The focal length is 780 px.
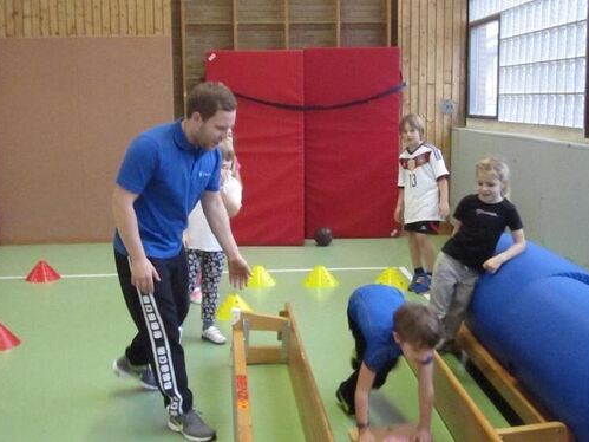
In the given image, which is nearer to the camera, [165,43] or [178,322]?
[178,322]

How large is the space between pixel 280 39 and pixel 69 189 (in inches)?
111

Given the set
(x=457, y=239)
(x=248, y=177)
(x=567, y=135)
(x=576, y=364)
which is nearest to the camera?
(x=576, y=364)

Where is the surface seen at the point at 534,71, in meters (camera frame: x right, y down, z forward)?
(2.05, -1.28, 6.65)

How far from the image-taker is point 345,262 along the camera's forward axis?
7004 mm

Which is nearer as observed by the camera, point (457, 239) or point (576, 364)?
point (576, 364)

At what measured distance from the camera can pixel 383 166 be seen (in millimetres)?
8102

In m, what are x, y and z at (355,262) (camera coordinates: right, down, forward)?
(0.55, 0.38, 7.00)

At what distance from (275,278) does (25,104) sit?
3.47 meters

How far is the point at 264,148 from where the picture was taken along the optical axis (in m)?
7.93

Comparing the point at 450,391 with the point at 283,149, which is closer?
the point at 450,391

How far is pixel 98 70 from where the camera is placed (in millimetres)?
7991

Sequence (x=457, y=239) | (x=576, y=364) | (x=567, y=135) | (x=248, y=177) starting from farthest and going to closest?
(x=248, y=177)
(x=567, y=135)
(x=457, y=239)
(x=576, y=364)

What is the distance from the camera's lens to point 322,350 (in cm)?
460

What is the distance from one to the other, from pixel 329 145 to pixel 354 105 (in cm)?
48

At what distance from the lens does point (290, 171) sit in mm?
7957

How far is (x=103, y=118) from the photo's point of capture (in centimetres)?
805

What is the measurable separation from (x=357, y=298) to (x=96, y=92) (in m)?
5.25

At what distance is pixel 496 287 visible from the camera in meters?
3.85

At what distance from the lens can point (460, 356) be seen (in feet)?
14.6

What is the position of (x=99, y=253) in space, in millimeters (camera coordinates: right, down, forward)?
(-1913, 319, 7631)

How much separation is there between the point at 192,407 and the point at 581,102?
3.78m

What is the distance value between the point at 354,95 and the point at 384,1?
4.41 ft
